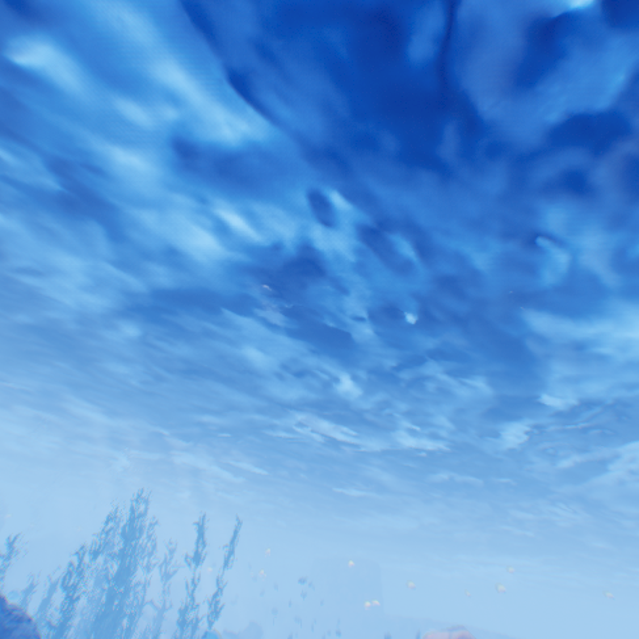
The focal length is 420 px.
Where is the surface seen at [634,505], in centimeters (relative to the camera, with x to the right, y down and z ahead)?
(1681, 988, 2473)

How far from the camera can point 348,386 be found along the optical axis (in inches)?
673

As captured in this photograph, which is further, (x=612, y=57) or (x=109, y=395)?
(x=109, y=395)

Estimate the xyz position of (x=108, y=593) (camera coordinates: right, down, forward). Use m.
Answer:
(-8.17, 10.47, 16.42)

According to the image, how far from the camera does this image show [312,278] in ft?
38.2

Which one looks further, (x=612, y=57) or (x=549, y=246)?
(x=549, y=246)

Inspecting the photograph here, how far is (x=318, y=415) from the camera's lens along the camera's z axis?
20.1m

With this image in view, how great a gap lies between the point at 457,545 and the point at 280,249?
42208mm

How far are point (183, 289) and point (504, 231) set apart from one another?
907 cm

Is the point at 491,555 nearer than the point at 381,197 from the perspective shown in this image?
No

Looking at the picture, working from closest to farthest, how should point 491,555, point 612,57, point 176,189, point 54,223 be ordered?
point 612,57
point 176,189
point 54,223
point 491,555

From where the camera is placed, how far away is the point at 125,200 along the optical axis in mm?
9912

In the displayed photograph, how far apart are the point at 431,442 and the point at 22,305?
18.6 m

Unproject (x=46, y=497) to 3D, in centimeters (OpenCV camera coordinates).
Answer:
(-4253, 2751, 6455)

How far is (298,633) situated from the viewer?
45293 millimetres

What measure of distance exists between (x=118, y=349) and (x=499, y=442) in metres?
17.1

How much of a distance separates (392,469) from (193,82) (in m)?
23.3

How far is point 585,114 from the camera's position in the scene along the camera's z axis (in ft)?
23.5

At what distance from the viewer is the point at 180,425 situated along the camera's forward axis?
80.3 feet

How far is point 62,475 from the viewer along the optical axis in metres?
45.2

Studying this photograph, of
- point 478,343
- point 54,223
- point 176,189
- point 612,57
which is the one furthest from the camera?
point 478,343

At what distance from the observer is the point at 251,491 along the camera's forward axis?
121 ft

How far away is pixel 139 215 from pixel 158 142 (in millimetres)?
2508
